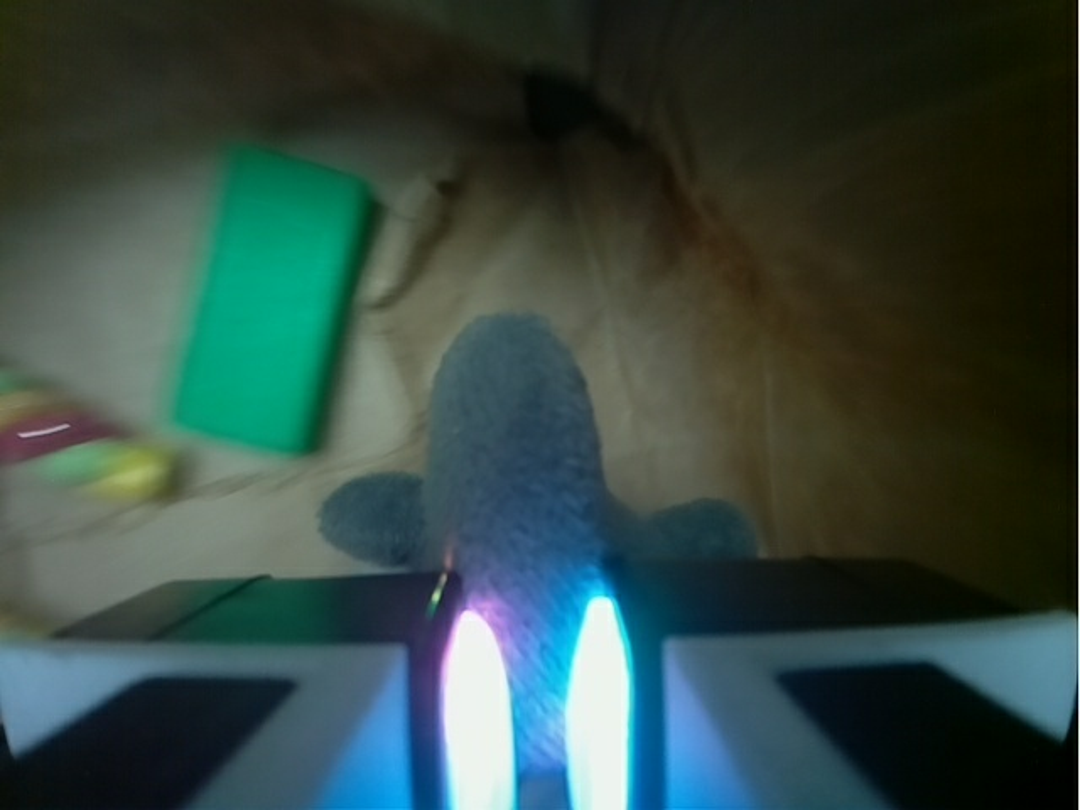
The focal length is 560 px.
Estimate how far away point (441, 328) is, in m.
0.12
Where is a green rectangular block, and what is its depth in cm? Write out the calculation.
Position in the image: (294, 218)
Opposite edges: (241, 443), (306, 162)
Apparent span = √((306 - 241)² + (443 - 162)²) = 288 px
True span ≈ 6.0 cm
Distance = focal length · true span / apparent span = 560 · 6.0 / 288 = 11.7 cm
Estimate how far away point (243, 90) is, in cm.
11.7
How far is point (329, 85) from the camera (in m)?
0.12
